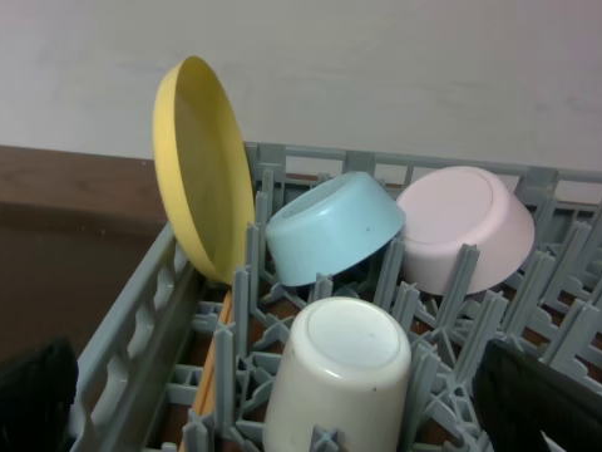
Prompt: Find the distance between the grey rack at (146, 313) and the camera.
A) 2.7 inches B) 9.4 inches C) 17.6 inches D) 5.0 inches
Response: B) 9.4 inches

Prompt: In this image, which is closer: pixel (238, 185) or pixel (190, 322)?
A) pixel (238, 185) B) pixel (190, 322)
Response: B) pixel (190, 322)

Prompt: distance camera pixel (158, 167)
A) 5.0 inches B) 1.3 inches C) 9.7 inches D) 2.5 inches
Response: C) 9.7 inches

Prompt: From where this photo was taken, how far away is the upright yellow plate at (203, 163)?
A) 20.3 inches B) 30.8 inches C) 13.4 inches
Response: C) 13.4 inches

Prompt: Report the depth value at pixel (225, 340).
A) 5.5 inches B) 8.5 inches
Response: B) 8.5 inches

Prompt: Straight-line distance, the upright yellow plate at (203, 163) to the grey rack at (146, 313)?
A) 3.6 inches B) 2.3 inches C) 5.8 inches D) 1.4 inches
Response: C) 5.8 inches

